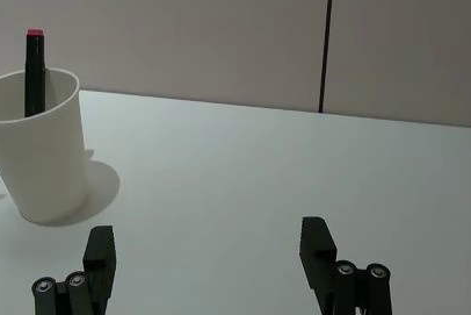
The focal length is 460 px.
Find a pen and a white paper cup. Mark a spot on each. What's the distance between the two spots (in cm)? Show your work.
Pen: pixel (35, 36), depth ≈ 39.3 cm
White paper cup: pixel (38, 156), depth ≈ 35.4 cm
Offset in the image plane ≈ 10.0 cm
Depth offset = 39.3 − 35.4 = 3.9 cm
Straight-line distance = √(offset in the image plane² + depth offset²) = √(10.0² + 3.9²) = 10.7 cm
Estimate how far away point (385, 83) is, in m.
0.49
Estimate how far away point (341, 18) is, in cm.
47.0
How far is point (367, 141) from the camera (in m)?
0.48
